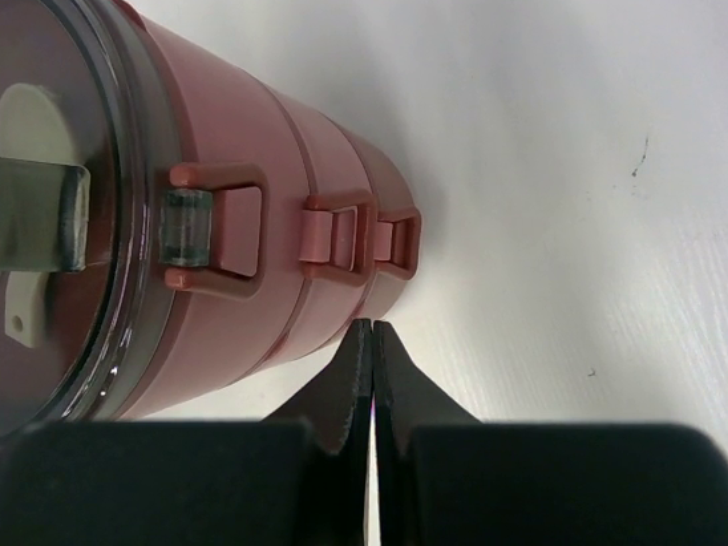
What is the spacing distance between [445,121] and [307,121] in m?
0.145

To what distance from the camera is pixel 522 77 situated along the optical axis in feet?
1.044

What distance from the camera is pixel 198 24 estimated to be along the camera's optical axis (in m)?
0.406

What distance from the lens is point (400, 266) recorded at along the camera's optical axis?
0.881 feet

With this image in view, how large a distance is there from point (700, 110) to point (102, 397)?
1.054 feet

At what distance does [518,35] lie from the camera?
0.318 metres

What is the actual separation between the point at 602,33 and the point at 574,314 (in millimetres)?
168

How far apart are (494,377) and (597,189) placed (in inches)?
5.20

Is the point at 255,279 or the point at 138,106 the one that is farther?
the point at 255,279

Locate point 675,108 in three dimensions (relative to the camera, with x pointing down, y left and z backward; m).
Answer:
(-0.094, -0.178, -0.288)

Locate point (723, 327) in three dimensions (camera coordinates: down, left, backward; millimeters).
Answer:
(31, -201, -283)

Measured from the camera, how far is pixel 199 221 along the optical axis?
13.9 centimetres

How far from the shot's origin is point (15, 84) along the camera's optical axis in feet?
0.521

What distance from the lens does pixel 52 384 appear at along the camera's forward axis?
0.495ft

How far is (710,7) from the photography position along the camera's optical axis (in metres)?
0.280

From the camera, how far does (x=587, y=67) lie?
304 millimetres

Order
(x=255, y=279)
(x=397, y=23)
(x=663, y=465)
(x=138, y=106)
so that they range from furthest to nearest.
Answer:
(x=397, y=23) → (x=255, y=279) → (x=138, y=106) → (x=663, y=465)

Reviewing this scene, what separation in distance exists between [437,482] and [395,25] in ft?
1.191

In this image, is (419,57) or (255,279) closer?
(255,279)

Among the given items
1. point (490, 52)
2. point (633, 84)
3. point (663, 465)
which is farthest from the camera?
point (490, 52)

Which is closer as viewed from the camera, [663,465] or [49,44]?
[663,465]

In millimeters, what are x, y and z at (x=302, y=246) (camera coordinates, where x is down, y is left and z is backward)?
(-10, 22, -188)

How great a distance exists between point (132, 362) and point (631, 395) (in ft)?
0.907
